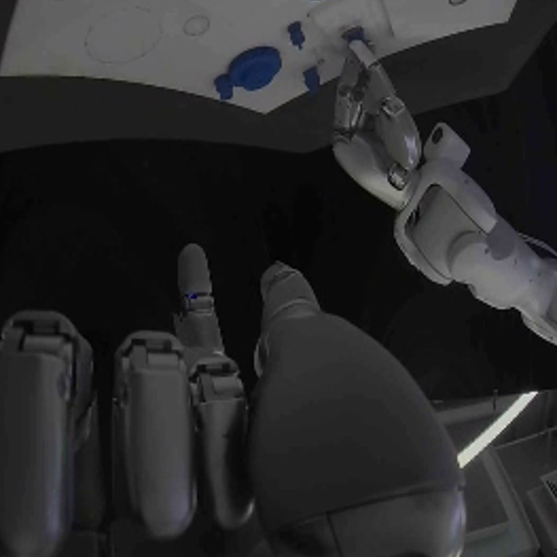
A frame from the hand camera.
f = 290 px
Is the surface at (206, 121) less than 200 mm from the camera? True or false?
False.
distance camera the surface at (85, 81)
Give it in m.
~0.210 m.
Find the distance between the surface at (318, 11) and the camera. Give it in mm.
~230 mm.
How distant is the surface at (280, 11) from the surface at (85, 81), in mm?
~189 mm.
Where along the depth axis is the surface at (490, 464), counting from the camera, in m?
~1.826 m.
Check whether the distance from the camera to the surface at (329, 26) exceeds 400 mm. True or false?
False.
